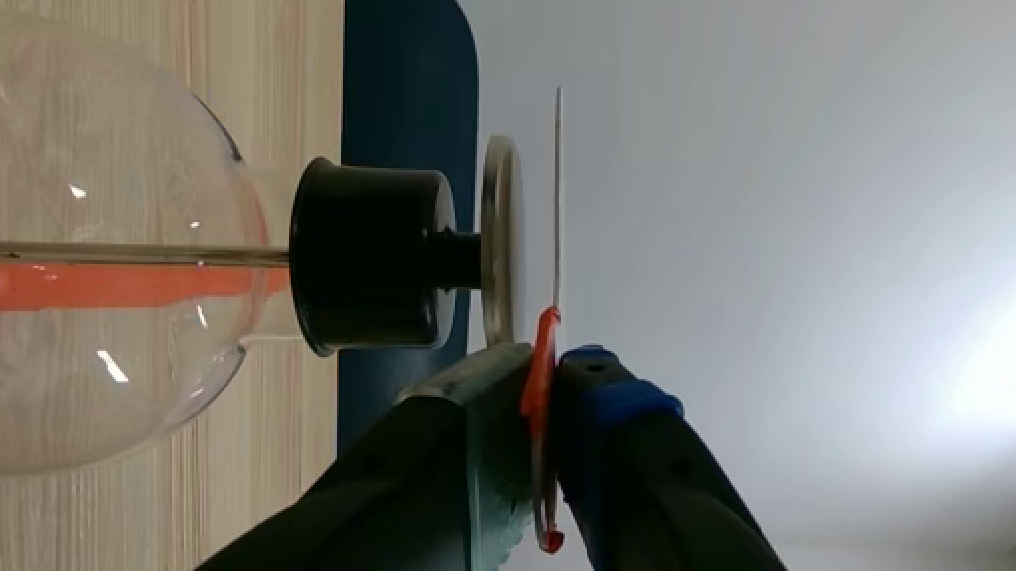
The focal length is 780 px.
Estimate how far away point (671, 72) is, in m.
1.118
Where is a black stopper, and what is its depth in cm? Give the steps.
Pixel: (382, 260)
Endpoints: (290, 256), (480, 256)
Size in pixels = 480 - 290 = 190 px
True size: about 3.5 cm
Depth = focal length * true size / size in pixels = 780 * 3.5 / 190 = 14.4 cm
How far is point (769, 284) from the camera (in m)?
1.502
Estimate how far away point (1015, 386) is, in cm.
179.1
